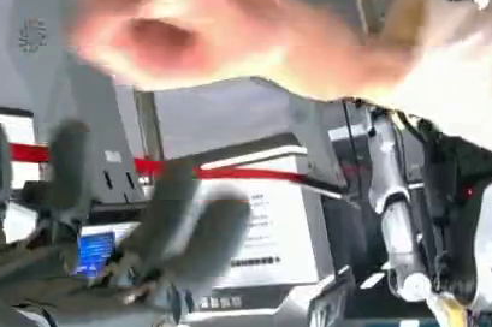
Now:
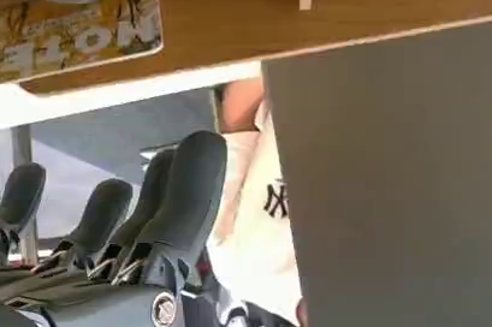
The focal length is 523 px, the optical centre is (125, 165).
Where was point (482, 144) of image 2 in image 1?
out of view
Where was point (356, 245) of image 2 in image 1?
out of view
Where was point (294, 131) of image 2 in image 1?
out of view
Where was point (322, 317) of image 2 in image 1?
out of view
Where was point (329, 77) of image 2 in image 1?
out of view
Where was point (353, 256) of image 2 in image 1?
out of view
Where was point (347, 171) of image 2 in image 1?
out of view
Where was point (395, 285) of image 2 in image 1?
out of view
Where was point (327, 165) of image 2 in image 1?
out of view
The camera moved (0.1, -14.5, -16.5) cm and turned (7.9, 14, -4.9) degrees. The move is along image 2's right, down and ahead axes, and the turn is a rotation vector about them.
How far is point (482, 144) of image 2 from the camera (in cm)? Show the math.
Same point in image 1: out of view, so can't triangulate
Estimated depth ≈ 26.2 cm
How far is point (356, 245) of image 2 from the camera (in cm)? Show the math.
Same point in image 1: out of view, so can't triangulate
Estimated depth ≈ 25.9 cm
